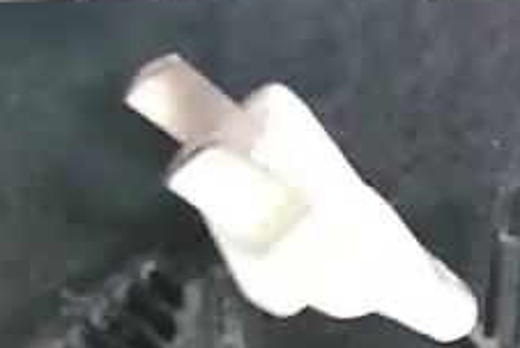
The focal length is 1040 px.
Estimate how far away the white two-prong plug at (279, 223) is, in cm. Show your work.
Real size ≈ 1.6 cm
Opposite edges: (230, 267), (348, 163)
Apparent size = √((348 - 230)² + (267 - 163)²) = 157 px
Distance = focal length × real size / apparent size = 1040 × 1.6 / 157 = 10.6 cm
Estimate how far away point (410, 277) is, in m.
0.111
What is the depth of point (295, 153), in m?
0.106
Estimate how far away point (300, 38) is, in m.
0.111
